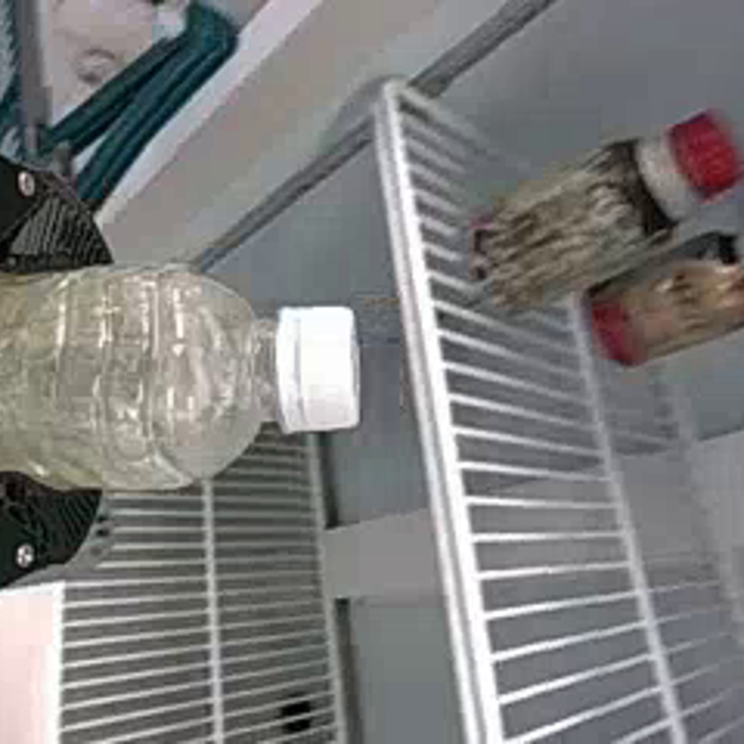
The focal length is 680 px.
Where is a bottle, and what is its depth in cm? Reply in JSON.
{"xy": [692, 296], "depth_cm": 40.7}
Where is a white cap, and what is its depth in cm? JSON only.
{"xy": [314, 330], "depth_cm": 15.8}
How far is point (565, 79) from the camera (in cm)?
41.8
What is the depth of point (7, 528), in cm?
14.4
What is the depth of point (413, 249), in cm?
34.0
